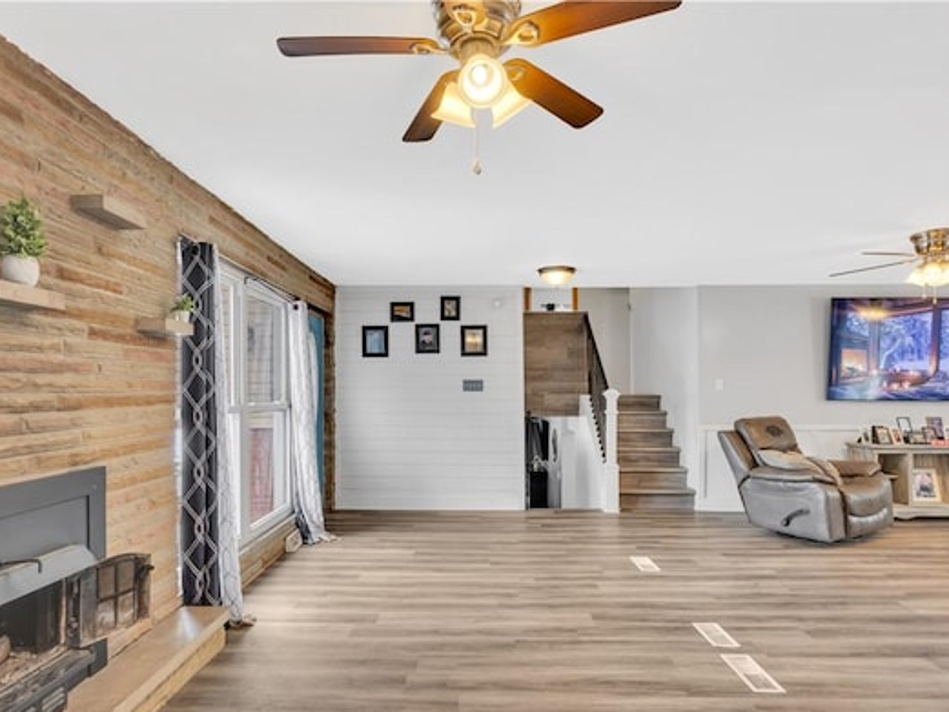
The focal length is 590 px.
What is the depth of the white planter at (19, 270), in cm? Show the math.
Edges: (0, 270), (40, 270)
True span ≈ 13.1 cm
Span in the image = 40 − 0 = 40 px
Distance from the camera = focal length × true span / span in the image = 590 × 13.1 / 40 = 193.2 cm
